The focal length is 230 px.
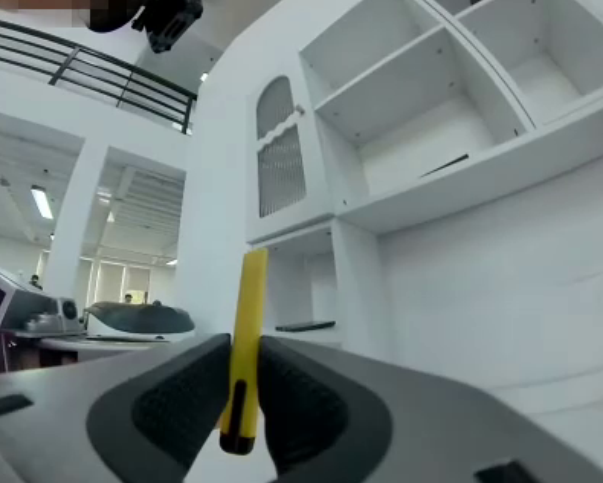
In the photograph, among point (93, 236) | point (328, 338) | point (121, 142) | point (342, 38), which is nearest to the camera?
point (328, 338)

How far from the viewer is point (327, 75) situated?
2.424 ft

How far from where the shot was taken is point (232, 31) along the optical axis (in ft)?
8.76

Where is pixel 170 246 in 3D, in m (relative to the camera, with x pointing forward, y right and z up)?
(4.639, -2.925, -0.174)

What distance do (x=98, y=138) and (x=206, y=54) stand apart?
232.3 cm

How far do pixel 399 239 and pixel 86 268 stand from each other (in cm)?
698.5

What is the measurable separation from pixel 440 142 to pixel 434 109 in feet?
0.36

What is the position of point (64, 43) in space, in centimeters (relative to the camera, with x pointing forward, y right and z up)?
(107.5, -240.1, 207.8)

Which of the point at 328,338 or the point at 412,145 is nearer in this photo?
the point at 328,338

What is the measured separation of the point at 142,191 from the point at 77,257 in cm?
154.7

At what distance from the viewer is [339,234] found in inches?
19.23

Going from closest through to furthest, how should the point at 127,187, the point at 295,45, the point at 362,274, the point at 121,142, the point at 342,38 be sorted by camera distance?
the point at 362,274, the point at 342,38, the point at 295,45, the point at 121,142, the point at 127,187

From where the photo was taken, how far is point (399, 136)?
64.5 centimetres

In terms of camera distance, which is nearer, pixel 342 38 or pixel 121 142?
pixel 342 38

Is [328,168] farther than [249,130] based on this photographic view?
No

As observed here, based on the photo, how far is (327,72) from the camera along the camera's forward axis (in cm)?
72.6

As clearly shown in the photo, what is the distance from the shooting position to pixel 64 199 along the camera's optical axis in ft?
3.52

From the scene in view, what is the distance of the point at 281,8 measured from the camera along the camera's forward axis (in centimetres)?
125.8

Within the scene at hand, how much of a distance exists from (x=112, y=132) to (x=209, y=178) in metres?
1.01

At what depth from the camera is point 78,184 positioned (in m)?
1.16

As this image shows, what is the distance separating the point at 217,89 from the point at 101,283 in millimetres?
5766

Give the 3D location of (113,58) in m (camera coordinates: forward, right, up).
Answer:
(1.511, -1.976, 1.997)

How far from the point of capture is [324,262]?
770 mm
